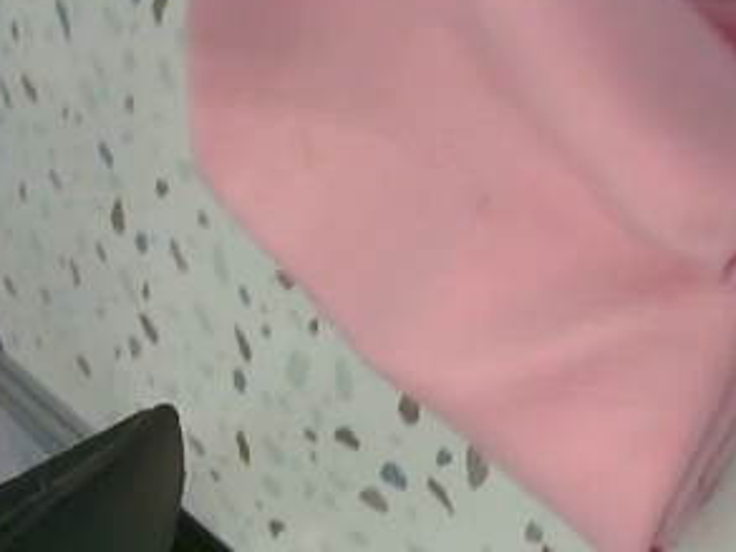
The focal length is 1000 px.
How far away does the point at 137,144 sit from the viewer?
1.712 ft

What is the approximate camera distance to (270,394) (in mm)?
497

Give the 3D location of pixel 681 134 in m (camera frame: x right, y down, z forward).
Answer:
(0.062, -0.028, 0.193)

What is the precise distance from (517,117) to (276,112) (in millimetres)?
108

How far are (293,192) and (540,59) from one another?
0.147 meters

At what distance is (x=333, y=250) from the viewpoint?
1.120ft

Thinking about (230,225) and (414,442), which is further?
(230,225)

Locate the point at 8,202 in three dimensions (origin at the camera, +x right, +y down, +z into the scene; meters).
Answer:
(-0.246, -0.050, 0.714)

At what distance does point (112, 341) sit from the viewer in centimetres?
64.8

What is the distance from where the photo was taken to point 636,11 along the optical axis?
0.697ft

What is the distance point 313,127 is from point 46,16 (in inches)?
11.13

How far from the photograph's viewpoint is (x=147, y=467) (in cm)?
13.4

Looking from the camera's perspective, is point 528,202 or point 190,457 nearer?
point 528,202

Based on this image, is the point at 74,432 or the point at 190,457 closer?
the point at 190,457

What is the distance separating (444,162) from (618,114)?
0.325ft

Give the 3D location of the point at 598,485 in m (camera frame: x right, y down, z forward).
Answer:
(0.065, 0.059, 0.272)

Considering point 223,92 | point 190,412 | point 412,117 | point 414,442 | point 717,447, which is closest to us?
point 717,447

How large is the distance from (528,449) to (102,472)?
18.6cm

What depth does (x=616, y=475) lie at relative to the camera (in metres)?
0.266

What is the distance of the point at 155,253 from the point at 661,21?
1.262 ft

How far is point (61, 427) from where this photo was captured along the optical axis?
2.579 feet

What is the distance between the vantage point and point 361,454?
447mm

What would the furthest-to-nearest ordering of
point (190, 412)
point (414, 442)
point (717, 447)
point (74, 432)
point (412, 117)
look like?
1. point (74, 432)
2. point (190, 412)
3. point (414, 442)
4. point (412, 117)
5. point (717, 447)
